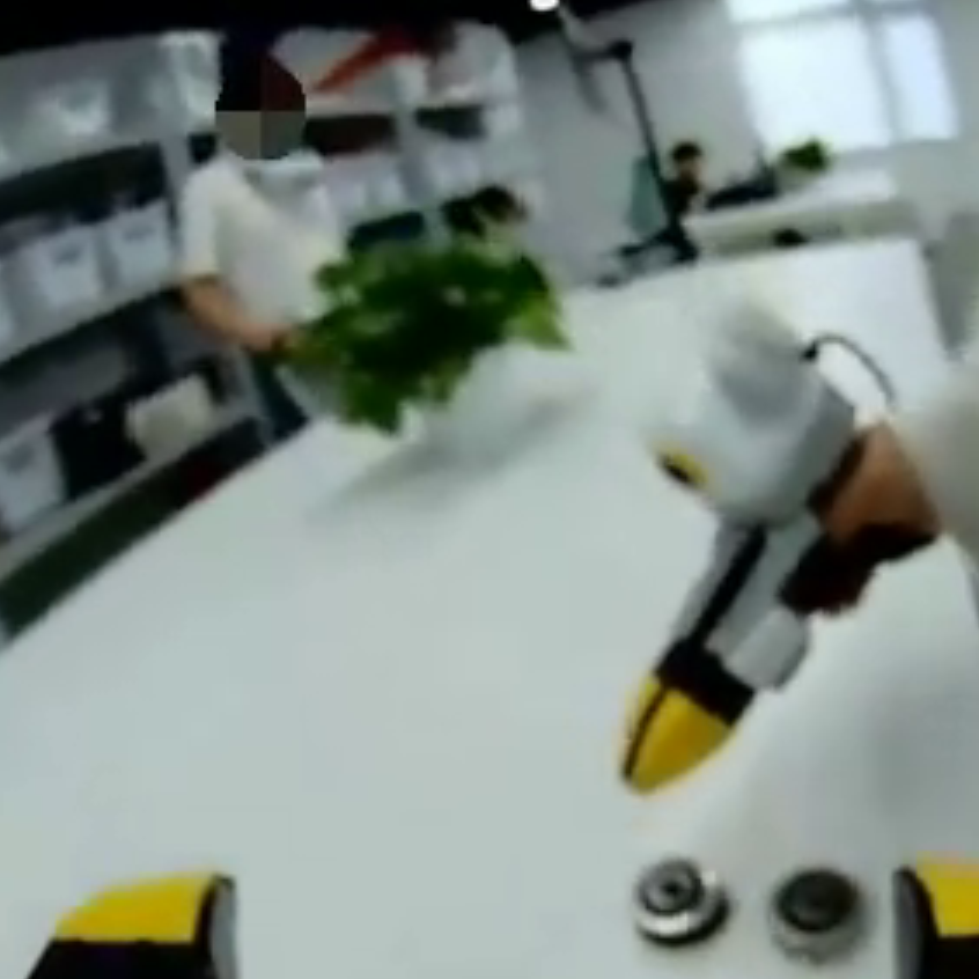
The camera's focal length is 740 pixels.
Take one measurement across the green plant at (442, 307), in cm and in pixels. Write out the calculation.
Real span ≈ 32.0 cm
Endpoints: (306, 377), (532, 262)
Apparent span = √((532 − 306)² + (377 − 262)²) = 254 px
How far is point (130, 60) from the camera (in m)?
2.38
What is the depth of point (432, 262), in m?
0.86
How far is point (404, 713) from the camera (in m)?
0.51
